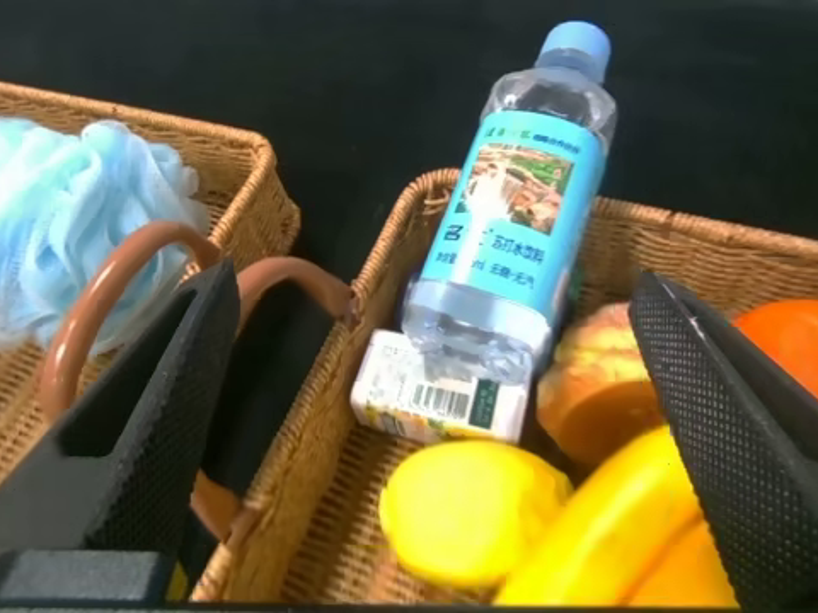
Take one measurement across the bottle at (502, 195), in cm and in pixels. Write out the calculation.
Actual size ≈ 5.8 cm
Endpoints: (457, 182), (585, 220)
Size in pixels = √((585 − 457)² + (220 − 182)²) = 134 px
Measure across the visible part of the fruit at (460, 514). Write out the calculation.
Actual size ≈ 6.3 cm
Endpoints: (420, 576), (508, 444)
Size in pixels = √((508 − 420)² + (576 − 444)²) = 159 px
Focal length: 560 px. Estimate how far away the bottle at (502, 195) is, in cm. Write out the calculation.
Depth = focal length × actual size / size in pixels = 560 × 5.8 / 134 = 24.2 cm
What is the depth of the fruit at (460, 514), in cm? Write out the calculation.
Depth = focal length × actual size / size in pixels = 560 × 6.3 / 159 = 22.2 cm
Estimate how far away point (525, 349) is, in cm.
23.4
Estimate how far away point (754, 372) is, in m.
0.092
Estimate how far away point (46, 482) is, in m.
0.077
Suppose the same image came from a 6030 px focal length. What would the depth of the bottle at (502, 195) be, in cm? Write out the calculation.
Depth = focal length × actual size / size in pixels = 6030 × 5.8 / 134 = 261.0 cm
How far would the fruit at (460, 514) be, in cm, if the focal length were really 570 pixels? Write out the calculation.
Depth = focal length × actual size / size in pixels = 570 × 6.3 / 159 = 22.6 cm
